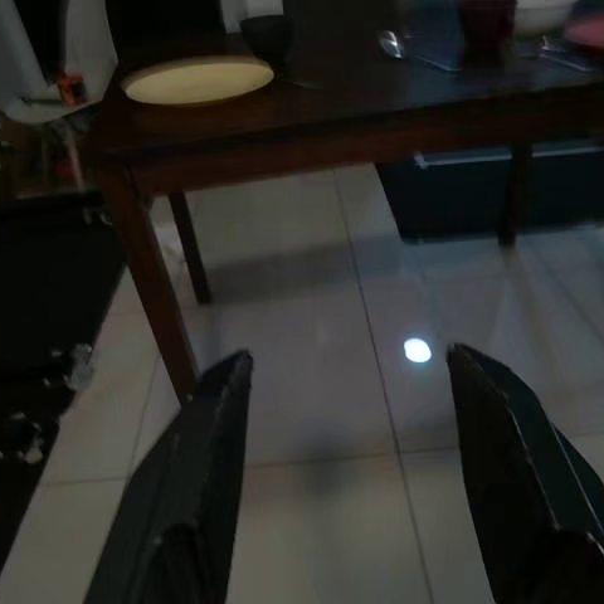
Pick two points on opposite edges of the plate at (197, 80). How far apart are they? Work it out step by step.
Physical size ≈ 21.2 cm
Endpoints: (125, 91), (272, 70)
Size in pixels = √((272 − 125)² + (91 − 70)²) = 148 px
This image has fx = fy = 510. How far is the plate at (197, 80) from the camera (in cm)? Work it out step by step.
Depth = focal length × physical size ÷ size in pixels = 510 × 21.2 ÷ 148 = 73.1 cm
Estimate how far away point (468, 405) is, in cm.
9.5
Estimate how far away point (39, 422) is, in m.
1.05
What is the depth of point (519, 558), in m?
0.07
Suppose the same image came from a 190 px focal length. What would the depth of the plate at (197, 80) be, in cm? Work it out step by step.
Depth = focal length × physical size ÷ size in pixels = 190 × 21.2 ÷ 148 = 27.2 cm
